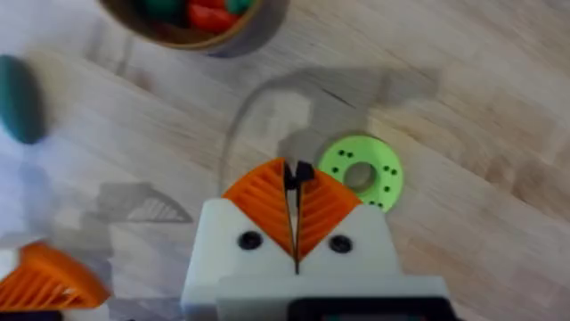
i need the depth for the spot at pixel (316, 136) 34.8cm
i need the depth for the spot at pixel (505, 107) 34.0cm
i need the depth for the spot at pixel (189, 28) 29.2cm
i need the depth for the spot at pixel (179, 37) 28.3cm
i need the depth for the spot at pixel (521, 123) 34.3cm
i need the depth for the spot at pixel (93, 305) 20.9cm
